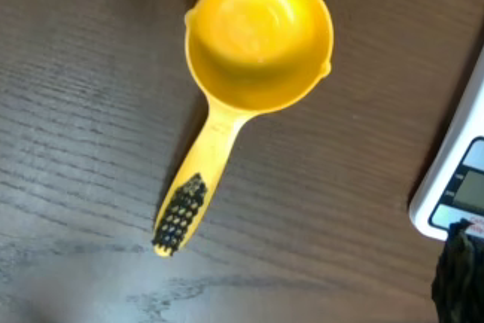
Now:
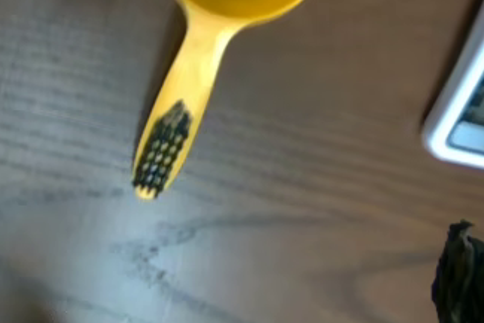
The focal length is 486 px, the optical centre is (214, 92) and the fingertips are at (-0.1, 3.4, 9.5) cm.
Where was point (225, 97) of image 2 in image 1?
[236, 171]
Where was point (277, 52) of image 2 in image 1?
[282, 137]
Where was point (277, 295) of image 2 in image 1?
out of view
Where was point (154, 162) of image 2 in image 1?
[172, 225]
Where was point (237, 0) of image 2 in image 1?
[250, 94]
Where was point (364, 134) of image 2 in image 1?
[356, 211]
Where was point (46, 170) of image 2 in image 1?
[79, 225]
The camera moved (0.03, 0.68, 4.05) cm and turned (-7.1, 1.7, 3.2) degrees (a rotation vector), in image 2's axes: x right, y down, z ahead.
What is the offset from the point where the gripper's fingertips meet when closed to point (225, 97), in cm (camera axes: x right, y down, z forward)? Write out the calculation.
In image 1: (236, 171)
Lens distortion: small
Corrected for the turn = (236, 171) rotated by (7.1, -1.7, -3.2) degrees = (224, 109)
Shift in y = 109 − 97 = 12 px
Pixels from centre = 109 − 92 = 17 px
Depth = (focal length × move down − pixels from centre × move ahead) / shift = (486 × 0.68 − 17 × 4.05) / 12 = (330.48 − 68.85) / 12 = 261.63 / 12 = 21.8 cm
Right of the camera = (x − centre x) × depth / focal length = (225 − 214) × 21.8 / 486 = 0.5 cm
Down from the camera = (y − centre y) × depth / focal length = (97 − 92) × 21.8 / 486 = 0.2 cm
From the fingertips = (right, down, depth) − fingertips = (0.5, 0.2, 21.8) − (-0.1, 3.4, 9.5) = (0.6, -3.2, 12.3) cm
Between the fingers? no
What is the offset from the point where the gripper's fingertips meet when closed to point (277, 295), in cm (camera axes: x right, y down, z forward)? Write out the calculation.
In image 1: out of view, so can't triangulate
Depth by eye ≈ 25.6 cm
Right of the camera = (x − centre x) × depth / focal length = (277 − 214) × 25.6 / 486 = 3.3 cm
Down from the camera = (y − centre y) × depth / focal length = (295 − 92) × 25.6 / 486 = 10.7 cm
From the fingertips = (right, down, depth) − fingertips = (3.3, 10.7, 25.6) − (-0.1, 3.4, 9.5) = (3.4, 7.3, 16.1) cm
Between the fingers? no
